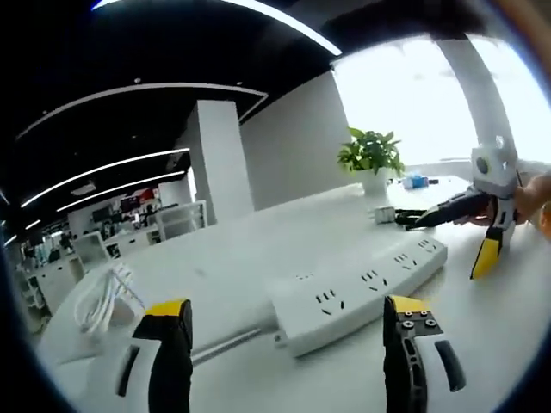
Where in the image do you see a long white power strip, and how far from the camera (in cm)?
[357, 297], 13.1 cm

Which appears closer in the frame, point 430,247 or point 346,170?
point 430,247

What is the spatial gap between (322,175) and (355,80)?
1490 mm

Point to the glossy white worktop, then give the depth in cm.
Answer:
[241,258], 32.7 cm

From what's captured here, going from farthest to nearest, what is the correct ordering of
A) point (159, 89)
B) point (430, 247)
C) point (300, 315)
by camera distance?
point (159, 89) > point (430, 247) > point (300, 315)

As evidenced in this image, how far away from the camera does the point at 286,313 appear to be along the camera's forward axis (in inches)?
4.98

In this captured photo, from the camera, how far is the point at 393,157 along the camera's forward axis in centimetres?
77.7

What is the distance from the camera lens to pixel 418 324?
0.197 feet

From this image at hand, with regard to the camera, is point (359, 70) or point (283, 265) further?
point (359, 70)

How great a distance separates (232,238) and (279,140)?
2.62 m

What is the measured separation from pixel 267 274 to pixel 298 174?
257.7 cm

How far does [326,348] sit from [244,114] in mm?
3521

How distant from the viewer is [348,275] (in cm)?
15.8

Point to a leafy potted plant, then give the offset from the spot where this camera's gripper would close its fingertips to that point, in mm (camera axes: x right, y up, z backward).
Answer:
(372, 159), offset (436, 329, -656)

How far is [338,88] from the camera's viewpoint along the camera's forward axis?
1.96 m

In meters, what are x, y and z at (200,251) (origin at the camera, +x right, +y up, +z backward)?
(-0.205, -0.086, -0.411)

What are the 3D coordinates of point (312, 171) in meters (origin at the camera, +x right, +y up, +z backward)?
(0.427, 0.648, -2.542)

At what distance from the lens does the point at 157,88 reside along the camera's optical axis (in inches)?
64.61

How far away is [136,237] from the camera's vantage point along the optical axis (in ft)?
5.13

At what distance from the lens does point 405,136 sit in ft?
5.49
